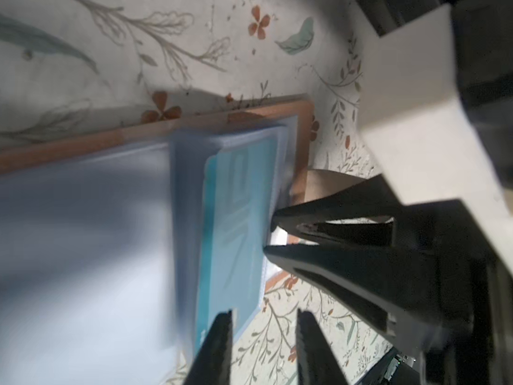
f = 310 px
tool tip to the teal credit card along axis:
4 centimetres
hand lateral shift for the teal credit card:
Left 1 centimetre
